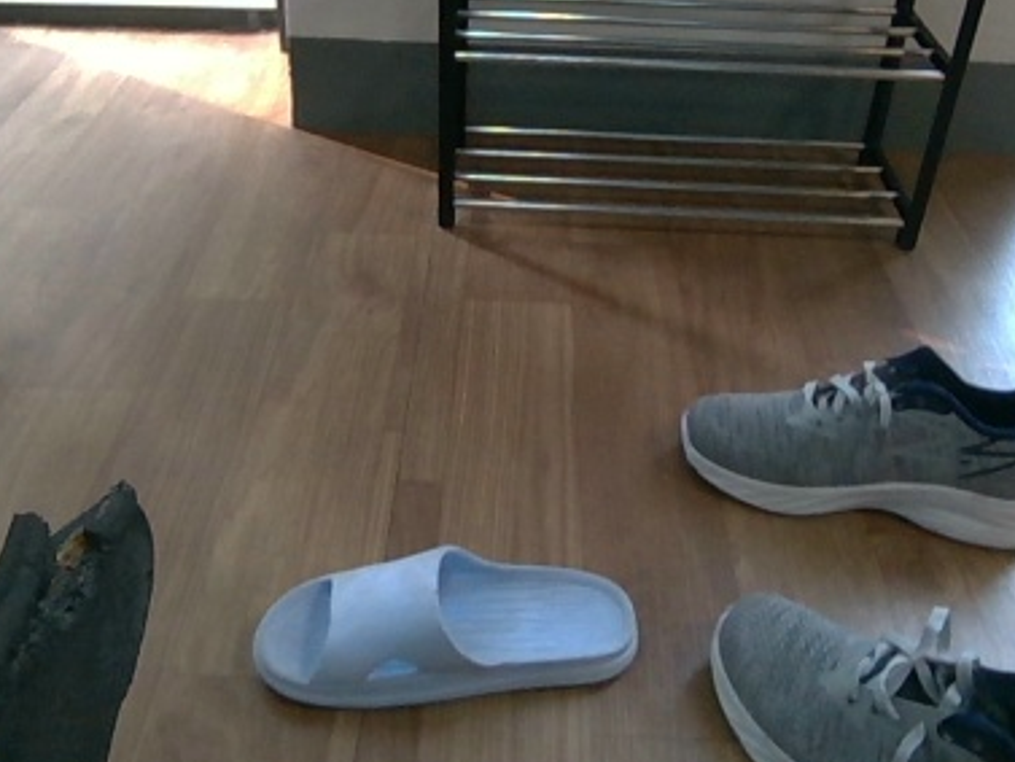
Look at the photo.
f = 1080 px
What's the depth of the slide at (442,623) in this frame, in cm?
62.5
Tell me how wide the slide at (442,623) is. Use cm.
8.6
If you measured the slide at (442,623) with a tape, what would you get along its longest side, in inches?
9.3
